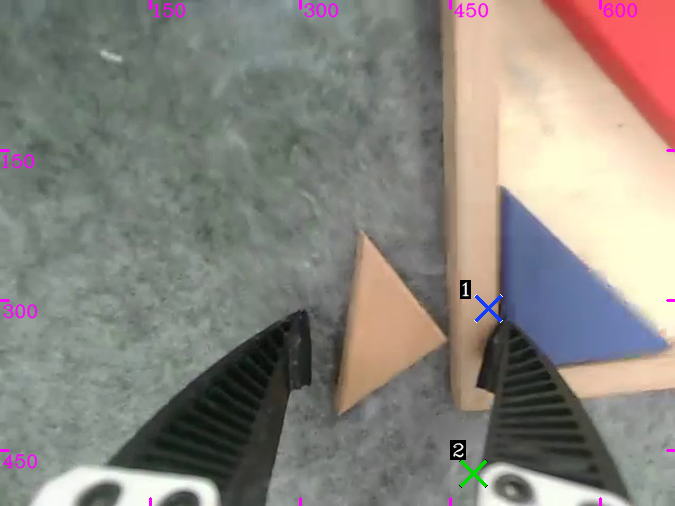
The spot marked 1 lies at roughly 5 inches from the camera.
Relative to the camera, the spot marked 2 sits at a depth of 6 inches.
